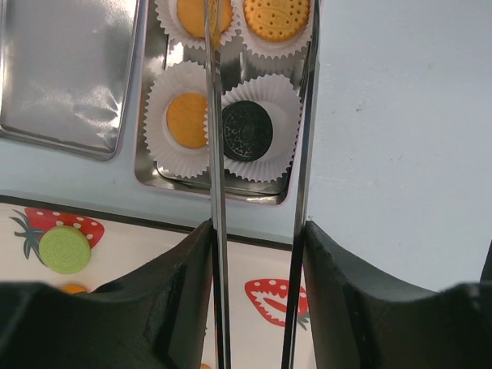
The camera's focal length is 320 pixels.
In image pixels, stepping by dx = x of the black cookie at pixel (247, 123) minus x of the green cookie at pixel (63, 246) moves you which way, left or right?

Right

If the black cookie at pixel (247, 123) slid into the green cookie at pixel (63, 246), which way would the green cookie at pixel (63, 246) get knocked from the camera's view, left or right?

Left

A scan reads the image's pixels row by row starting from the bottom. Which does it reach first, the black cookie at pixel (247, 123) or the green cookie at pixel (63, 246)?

The green cookie

